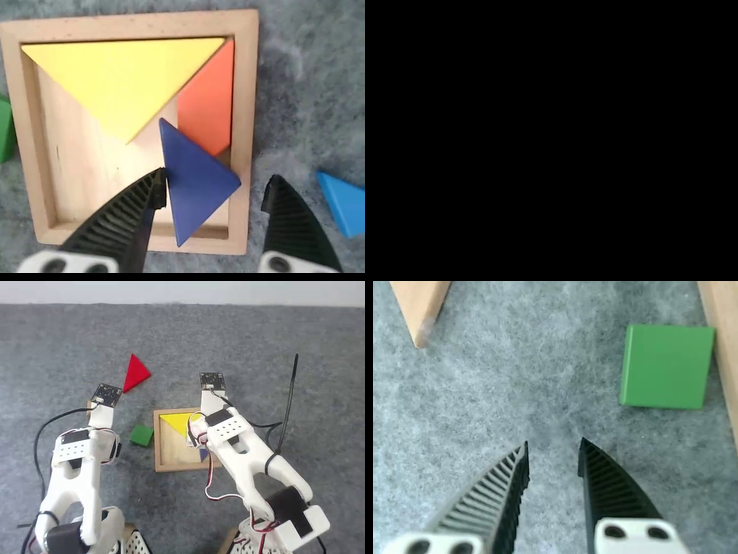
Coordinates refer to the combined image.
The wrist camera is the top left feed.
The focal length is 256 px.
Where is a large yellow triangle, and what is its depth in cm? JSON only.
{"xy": [122, 74], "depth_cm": 12.2}
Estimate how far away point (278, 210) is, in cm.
9.7
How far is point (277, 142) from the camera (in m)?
0.130
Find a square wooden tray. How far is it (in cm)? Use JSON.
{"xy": [33, 162], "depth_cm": 13.9}
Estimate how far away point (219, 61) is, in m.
0.115
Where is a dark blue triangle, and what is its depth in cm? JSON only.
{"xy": [194, 179], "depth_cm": 11.9}
